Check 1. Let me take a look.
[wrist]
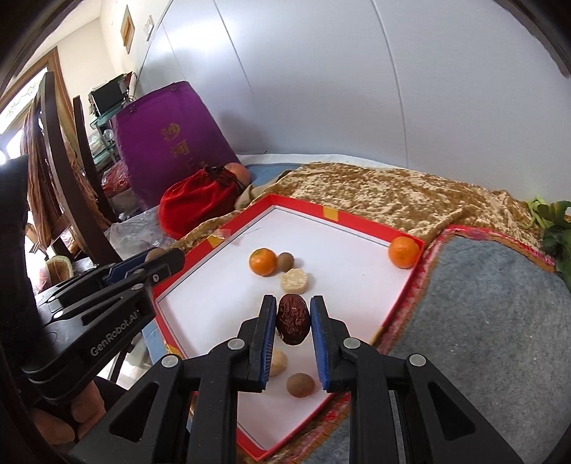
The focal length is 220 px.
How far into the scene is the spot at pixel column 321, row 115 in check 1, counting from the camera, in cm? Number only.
41.2
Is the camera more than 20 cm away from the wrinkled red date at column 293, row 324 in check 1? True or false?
false
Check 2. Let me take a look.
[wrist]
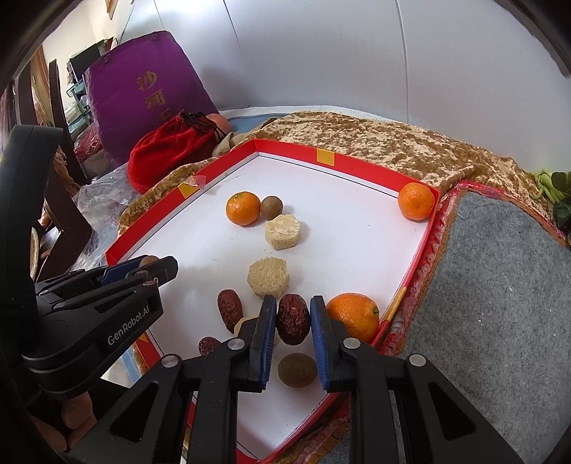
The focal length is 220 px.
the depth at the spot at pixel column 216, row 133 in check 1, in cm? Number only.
49.8
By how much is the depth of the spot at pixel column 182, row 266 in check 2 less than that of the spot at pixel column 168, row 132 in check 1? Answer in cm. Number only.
18.3
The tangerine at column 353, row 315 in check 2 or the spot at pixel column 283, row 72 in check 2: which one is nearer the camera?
tangerine at column 353, row 315 in check 2
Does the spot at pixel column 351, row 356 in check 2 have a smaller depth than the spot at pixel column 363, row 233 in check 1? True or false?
true
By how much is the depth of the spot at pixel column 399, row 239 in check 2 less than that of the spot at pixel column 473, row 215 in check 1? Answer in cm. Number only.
4.5
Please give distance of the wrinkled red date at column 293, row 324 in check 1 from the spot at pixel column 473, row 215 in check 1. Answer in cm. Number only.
27.7
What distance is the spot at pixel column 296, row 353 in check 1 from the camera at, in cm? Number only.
18.4
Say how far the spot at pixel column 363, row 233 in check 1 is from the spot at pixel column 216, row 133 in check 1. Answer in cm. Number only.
46.1
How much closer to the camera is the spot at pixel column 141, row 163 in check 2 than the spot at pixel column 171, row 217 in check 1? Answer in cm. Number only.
8.9
